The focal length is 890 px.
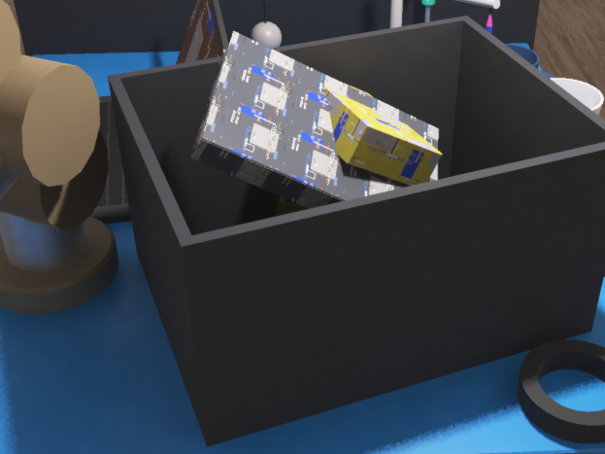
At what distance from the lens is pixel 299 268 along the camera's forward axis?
2.328ft

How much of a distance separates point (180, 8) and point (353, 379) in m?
0.80

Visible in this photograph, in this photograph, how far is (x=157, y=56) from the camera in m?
1.43

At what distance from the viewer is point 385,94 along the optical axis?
3.285 feet

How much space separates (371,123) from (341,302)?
164 mm

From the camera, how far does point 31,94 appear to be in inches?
29.41

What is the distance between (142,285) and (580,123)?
1.580 feet

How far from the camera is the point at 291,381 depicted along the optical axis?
778 mm

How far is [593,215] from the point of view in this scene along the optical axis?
797 millimetres

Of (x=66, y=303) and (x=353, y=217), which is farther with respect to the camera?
(x=66, y=303)

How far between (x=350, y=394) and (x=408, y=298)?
0.363ft

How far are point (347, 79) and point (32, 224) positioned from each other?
0.36 meters

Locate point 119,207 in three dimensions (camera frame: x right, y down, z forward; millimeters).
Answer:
(-216, -23, 1070)

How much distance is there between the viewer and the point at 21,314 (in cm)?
93.6

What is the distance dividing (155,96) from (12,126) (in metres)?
0.19

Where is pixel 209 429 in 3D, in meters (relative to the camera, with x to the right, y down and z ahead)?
(-0.080, 0.174, 0.775)

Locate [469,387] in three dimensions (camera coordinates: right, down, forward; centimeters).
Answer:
(15.7, 15.1, 83.5)

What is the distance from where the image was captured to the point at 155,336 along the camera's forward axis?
903 mm

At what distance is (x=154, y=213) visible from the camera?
76.7cm
